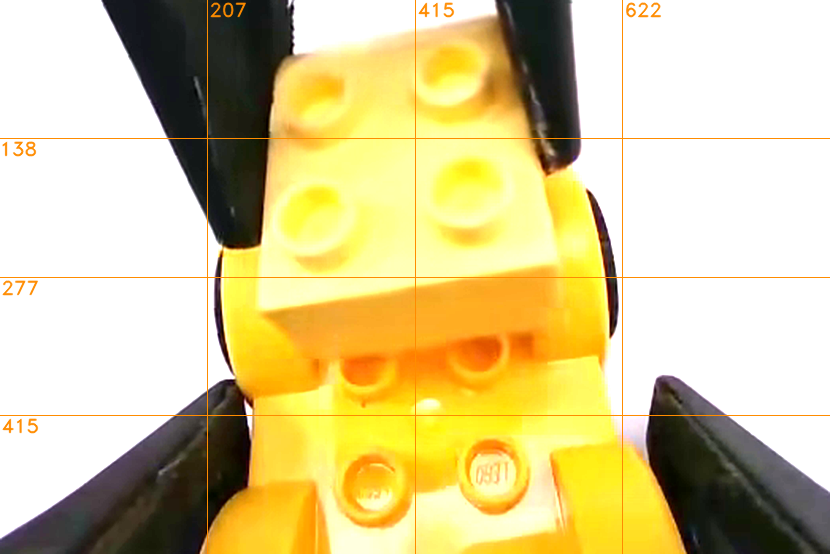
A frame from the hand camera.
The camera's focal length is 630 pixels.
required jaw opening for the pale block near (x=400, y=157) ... 32mm.
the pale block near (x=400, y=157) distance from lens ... 77mm.
